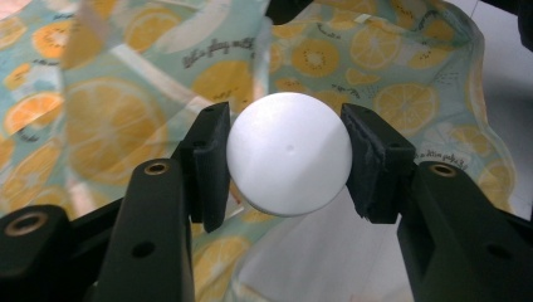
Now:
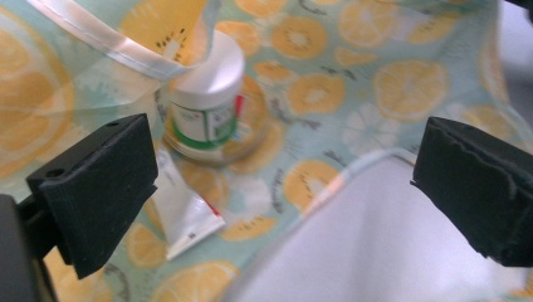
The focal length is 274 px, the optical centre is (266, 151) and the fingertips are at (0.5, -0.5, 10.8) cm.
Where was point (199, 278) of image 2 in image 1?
[223, 247]
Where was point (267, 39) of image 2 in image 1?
[287, 58]
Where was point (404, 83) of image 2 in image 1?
[400, 103]
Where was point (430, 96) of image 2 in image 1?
[422, 115]
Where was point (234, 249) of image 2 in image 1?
[249, 229]
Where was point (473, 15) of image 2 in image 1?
[463, 48]
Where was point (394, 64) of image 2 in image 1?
[394, 86]
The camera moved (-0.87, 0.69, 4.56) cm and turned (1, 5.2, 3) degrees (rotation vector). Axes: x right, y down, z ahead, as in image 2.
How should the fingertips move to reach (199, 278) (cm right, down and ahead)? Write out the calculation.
Same point in image 1: (223, 247)
Lens distortion: small
Corrected for the turn = (223, 247) rotated by (-1, -5.2, -3) degrees = (202, 257)
Parallax in y = 257 - 278 = -21 px
Pixels from centre = 257 - 151 = 106 px
Depth = (focal length · move down - pixels from centre · move ahead) / parallax = (274 · 0.69 - 106 · 4.56) / (-21) = (189.06 - 483.36) / (-21) = -294.3 / (-21) = 14.0 cm
Right of the camera = (x - centre x) · depth / focal length = (199 - 266) · 14.0 / 274 = -3.4 cm
Down from the camera = (y - centre y) · depth / focal length = (278 - 151) · 14.0 / 274 = 6.5 cm
Offset = (right, down, depth) - fingertips = (-3.4, 6.5, 14.0) - (0.5, -0.5, 10.8) = (-3.9, 7.0, 3.2) cm
Between the fingers? no
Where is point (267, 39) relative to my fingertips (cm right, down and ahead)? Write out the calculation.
Same point in image 1: (287, 58)
Lens distortion: small
Corrected for the turn = (287, 58) rotated by (-1, -5.2, -3) degrees = (257, 63)
Parallax in y = 63 - 39 = 24 px
Pixels from centre = 63 - 151 = -88 px
Depth = (focal length · move down - pixels from centre · move ahead) / parallax = (274 · 0.69 - (-88) · 4.56) / 24 = (189.06 - (-401.28)) / 24 = 590.34 / 24 = 24.6 cm
Right of the camera = (x - centre x) · depth / focal length = (267 - 266) · 24.6 / 274 = 0.1 cm
Down from the camera = (y - centre y) · depth / focal length = (39 - 151) · 24.6 / 274 = -10.1 cm
Offset = (right, down, depth) - fingertips = (0.1, -10.1, 24.6) - (0.5, -0.5, 10.8) = (-0.4, -9.6, 13.8) cm
Between the fingers? no
